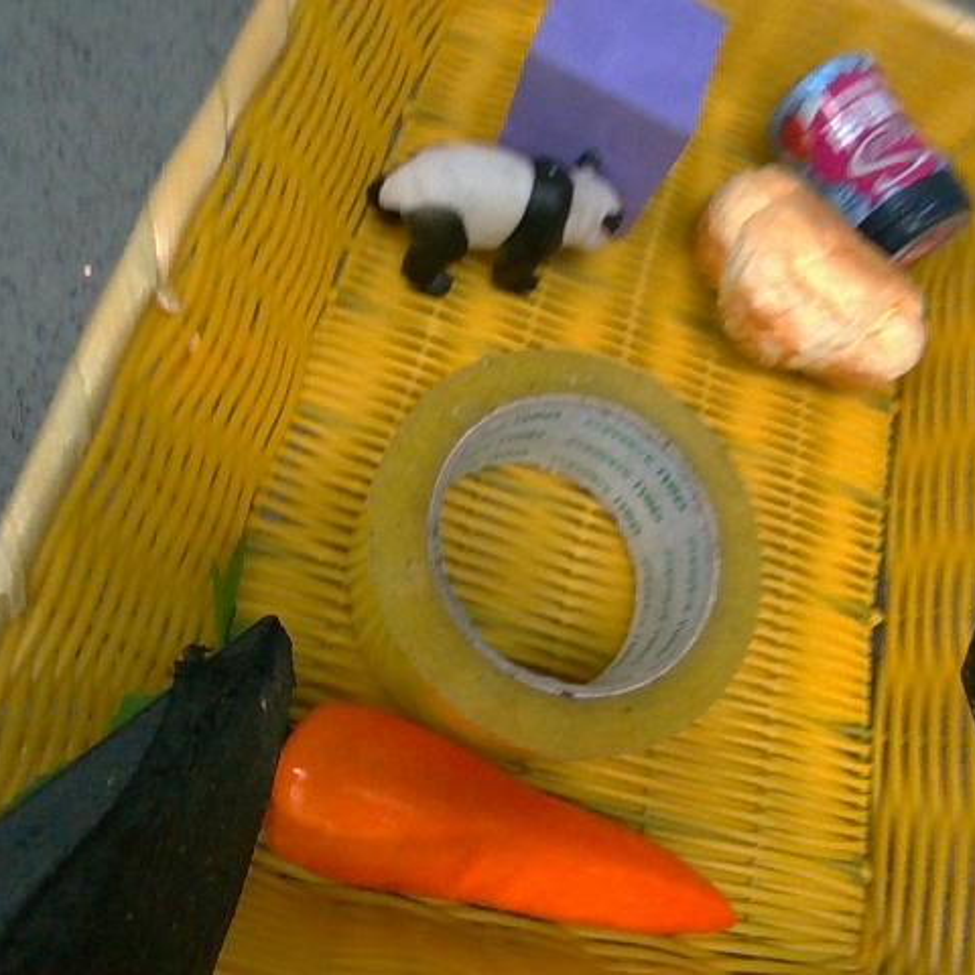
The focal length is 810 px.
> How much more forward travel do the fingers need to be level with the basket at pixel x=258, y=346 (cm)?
14.8 cm more.
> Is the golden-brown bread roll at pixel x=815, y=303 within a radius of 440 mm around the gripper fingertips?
Yep.
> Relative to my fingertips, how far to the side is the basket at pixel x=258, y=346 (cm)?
It's 9.4 cm left.
